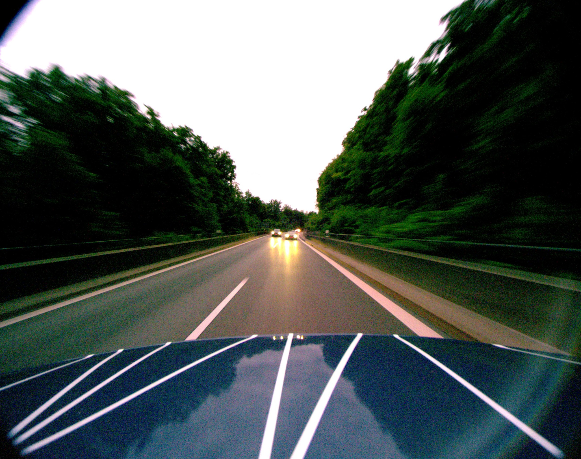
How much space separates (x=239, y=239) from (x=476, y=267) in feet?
67.4

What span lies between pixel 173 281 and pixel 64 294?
2467mm

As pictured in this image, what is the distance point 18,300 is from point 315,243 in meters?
20.0

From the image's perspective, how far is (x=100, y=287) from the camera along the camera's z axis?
5882 millimetres

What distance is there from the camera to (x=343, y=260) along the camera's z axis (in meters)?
9.93

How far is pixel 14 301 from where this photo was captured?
14.5ft

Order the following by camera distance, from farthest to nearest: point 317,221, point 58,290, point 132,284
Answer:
point 317,221, point 132,284, point 58,290

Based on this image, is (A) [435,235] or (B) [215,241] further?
(B) [215,241]

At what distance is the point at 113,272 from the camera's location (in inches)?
270

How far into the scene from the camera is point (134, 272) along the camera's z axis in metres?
7.75

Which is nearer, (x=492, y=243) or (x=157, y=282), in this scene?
(x=157, y=282)

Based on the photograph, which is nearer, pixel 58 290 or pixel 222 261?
pixel 58 290

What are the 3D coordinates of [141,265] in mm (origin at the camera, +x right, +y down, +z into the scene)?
(-6020, 1340, 8170)

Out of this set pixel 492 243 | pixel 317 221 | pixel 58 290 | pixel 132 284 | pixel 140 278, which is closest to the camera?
pixel 58 290

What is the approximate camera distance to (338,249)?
12.5 metres

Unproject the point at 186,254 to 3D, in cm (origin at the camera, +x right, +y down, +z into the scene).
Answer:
(-601, 132, 1168)

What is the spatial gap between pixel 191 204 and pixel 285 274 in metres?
28.5

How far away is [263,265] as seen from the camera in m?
9.58

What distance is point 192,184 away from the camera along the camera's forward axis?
32264mm

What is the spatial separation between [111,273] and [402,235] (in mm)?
14316

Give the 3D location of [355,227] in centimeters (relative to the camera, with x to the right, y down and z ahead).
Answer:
(701, -51, 2253)

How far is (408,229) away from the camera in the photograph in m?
12.7

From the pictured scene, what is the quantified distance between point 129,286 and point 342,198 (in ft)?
138
